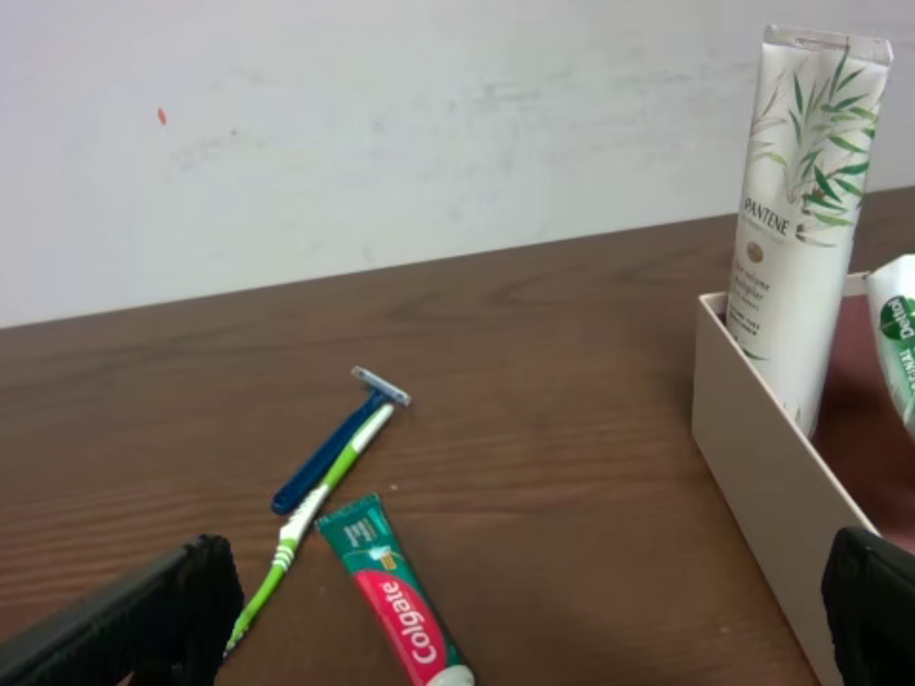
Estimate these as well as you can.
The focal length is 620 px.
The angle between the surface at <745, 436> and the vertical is 0 deg.
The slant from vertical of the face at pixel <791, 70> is 13 deg.
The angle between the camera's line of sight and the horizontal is 31 deg.
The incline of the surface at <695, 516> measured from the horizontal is 0 deg.
